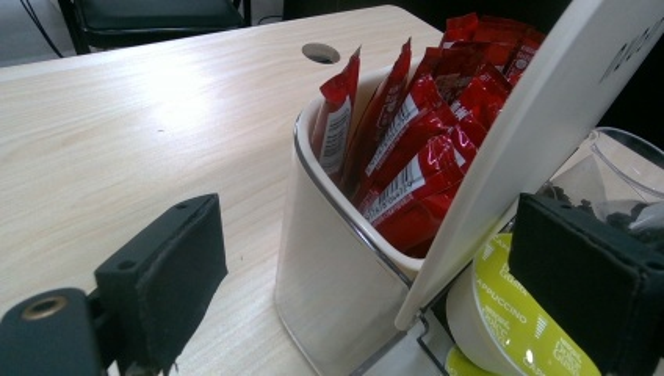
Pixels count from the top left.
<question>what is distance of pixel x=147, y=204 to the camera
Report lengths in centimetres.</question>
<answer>23.9 centimetres</answer>
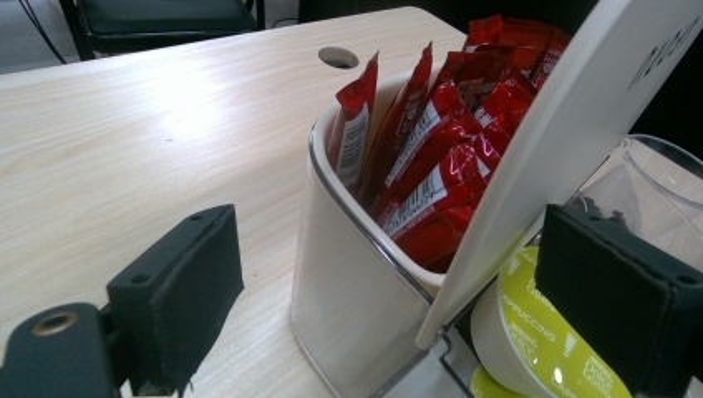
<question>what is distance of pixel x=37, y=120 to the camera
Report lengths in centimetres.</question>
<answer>27.1 centimetres</answer>
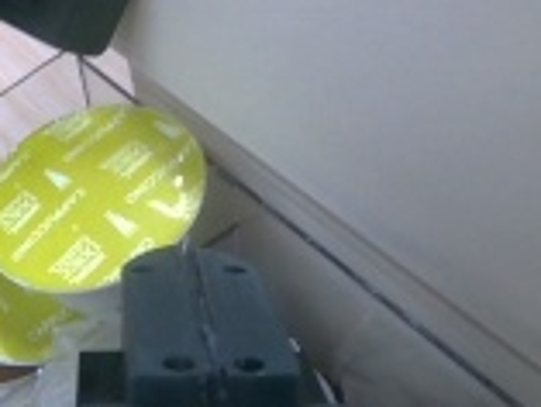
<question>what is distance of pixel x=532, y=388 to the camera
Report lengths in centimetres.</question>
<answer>12.5 centimetres</answer>
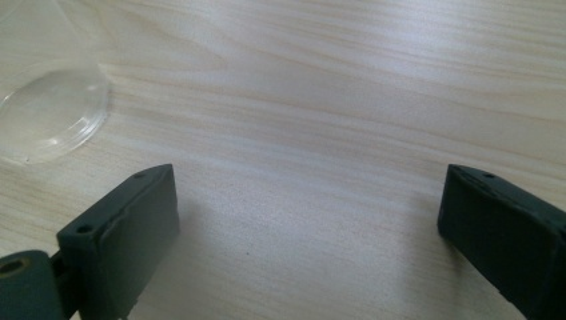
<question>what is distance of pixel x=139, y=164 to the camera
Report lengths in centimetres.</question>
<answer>11.4 centimetres</answer>
